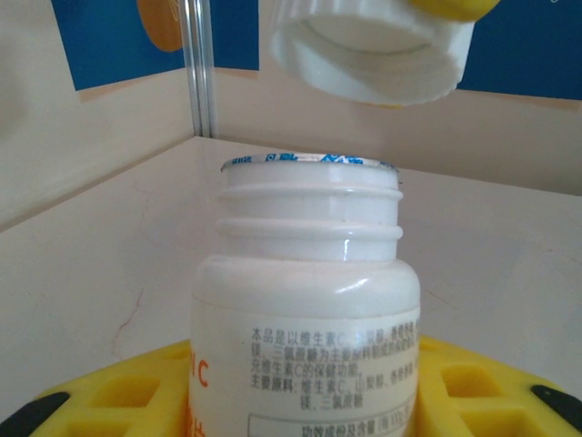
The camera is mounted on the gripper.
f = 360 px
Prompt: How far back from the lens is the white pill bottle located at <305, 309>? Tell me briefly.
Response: About 0.051 m.

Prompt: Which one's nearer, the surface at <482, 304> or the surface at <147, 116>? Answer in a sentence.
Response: The surface at <482, 304> is in front.

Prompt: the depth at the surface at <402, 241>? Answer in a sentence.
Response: I'd say 0.410 m.

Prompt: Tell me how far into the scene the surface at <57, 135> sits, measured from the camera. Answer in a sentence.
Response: I'd estimate 0.467 m.

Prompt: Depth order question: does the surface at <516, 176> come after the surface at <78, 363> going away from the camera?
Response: yep

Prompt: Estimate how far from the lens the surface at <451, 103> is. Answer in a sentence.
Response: The depth is 0.582 m.

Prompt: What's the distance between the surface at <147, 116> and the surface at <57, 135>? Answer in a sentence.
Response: It comes to 0.173 m.

